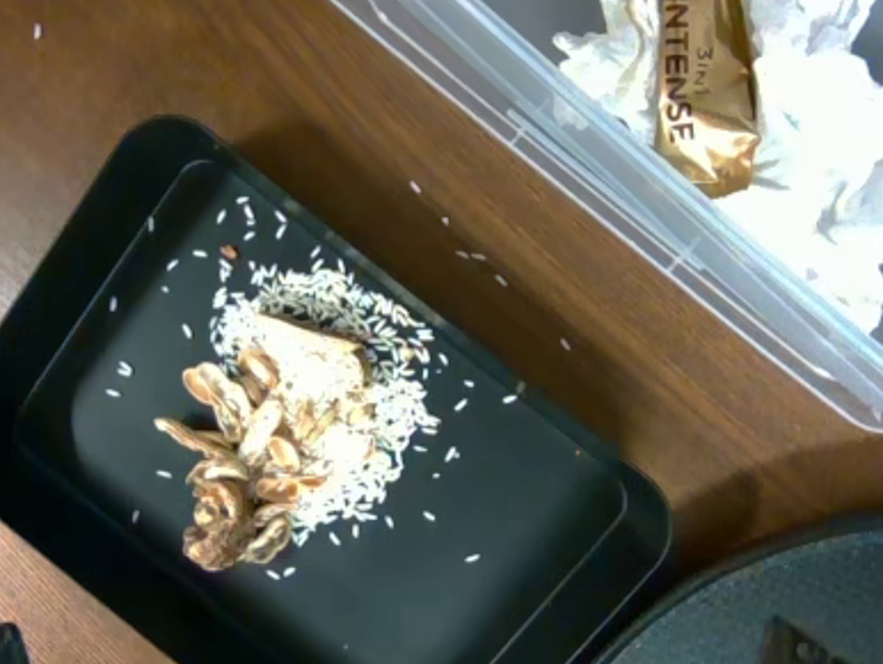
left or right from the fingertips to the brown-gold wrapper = right
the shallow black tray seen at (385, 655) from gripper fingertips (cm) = 26.6
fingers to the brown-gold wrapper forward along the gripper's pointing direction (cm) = 23.1
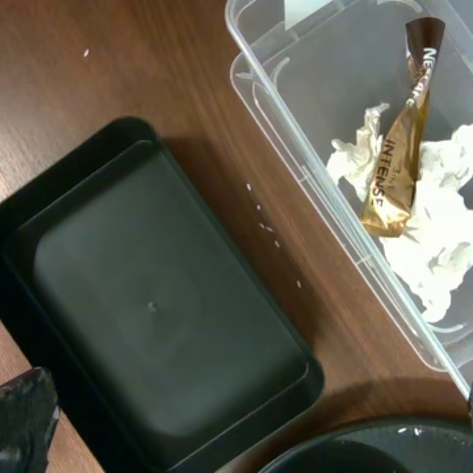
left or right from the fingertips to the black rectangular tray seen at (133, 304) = left
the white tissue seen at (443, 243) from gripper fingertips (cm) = 28.5
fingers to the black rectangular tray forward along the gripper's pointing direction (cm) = 23.5
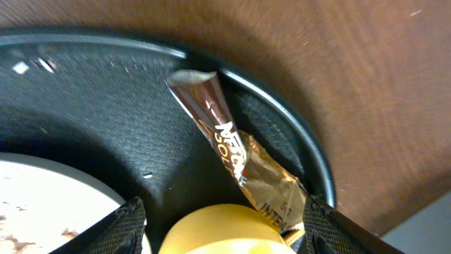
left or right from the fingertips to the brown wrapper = right
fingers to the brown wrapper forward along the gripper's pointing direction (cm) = 5.7
